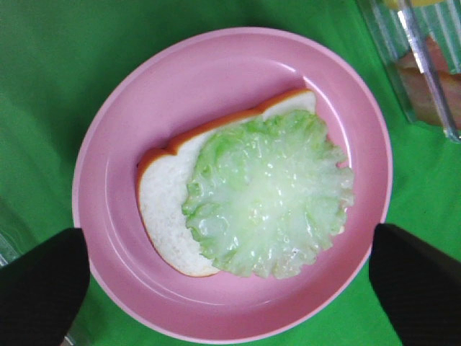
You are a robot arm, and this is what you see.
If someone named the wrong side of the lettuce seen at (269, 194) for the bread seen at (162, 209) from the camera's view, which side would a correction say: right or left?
left
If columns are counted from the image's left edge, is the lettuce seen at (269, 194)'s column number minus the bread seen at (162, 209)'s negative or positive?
positive
